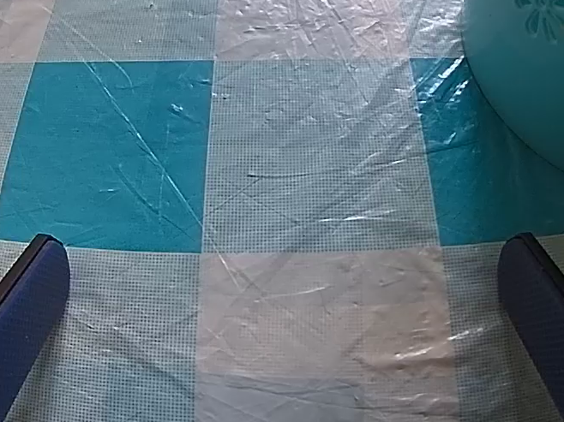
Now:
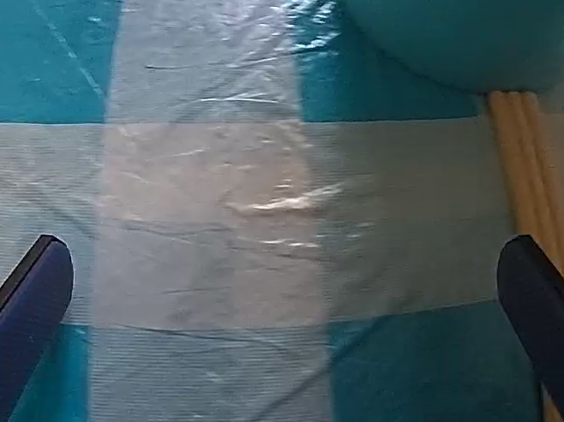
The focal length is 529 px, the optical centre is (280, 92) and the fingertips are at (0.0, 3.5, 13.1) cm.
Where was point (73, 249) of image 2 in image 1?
[170, 410]
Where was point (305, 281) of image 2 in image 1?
out of view
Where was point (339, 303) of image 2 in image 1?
out of view
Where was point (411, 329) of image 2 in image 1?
out of view
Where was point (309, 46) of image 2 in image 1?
[443, 143]
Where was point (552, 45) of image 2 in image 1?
out of view
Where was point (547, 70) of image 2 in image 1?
out of view
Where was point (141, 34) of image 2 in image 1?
[239, 130]
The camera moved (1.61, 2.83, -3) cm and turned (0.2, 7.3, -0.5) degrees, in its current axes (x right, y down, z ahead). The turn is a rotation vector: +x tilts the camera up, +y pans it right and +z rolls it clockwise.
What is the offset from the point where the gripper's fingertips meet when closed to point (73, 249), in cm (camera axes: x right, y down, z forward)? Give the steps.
Match in image 1: (170, 410)
Lens distortion: too large to triangulate
Estimated depth ≈ 12.1 cm
Right of the camera ≈ -5.2 cm
Down from the camera ≈ 3.9 cm
Offset = (right, down, depth) − fingertips = (-5.2, 3.9, 12.1) − (0.0, 3.5, 13.1) = (-5.2, 0.4, -1.0) cm
Would closing now pinch that exact spot? no
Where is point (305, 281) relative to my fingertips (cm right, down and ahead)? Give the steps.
Match in image 1: out of view, so can't triangulate
Estimated depth ≈ 12.3 cm
Right of the camera ≈ 0.6 cm
Down from the camera ≈ 4.6 cm
Offset = (right, down, depth) − fingertips = (0.6, 4.6, 12.3) − (0.0, 3.5, 13.1) = (0.6, 1.1, -0.8) cm
Would closing now pinch that exact spot? yes
